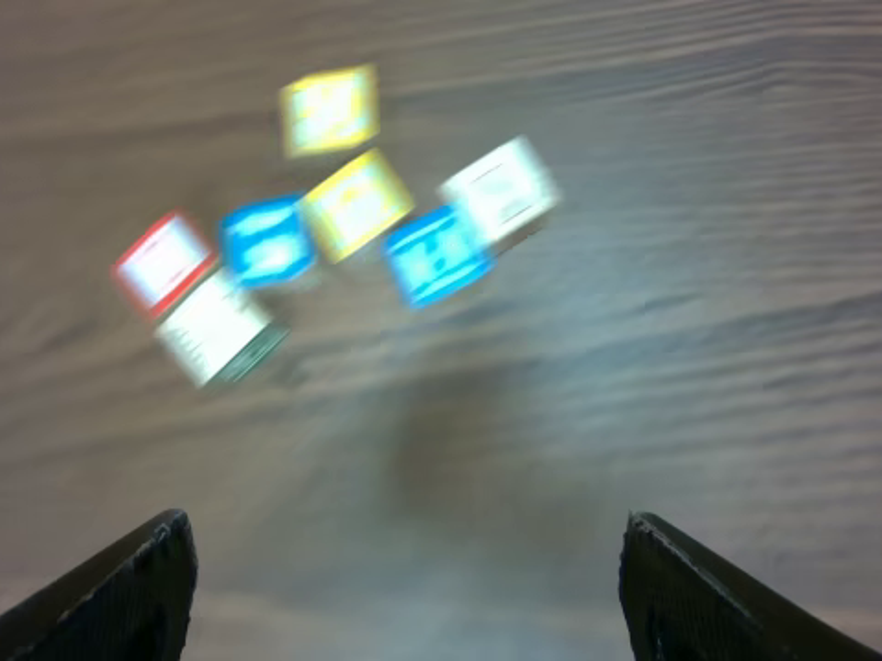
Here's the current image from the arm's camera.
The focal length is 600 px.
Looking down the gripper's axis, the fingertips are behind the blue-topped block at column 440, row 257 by 0.136 m.
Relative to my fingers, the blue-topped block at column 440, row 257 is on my right.
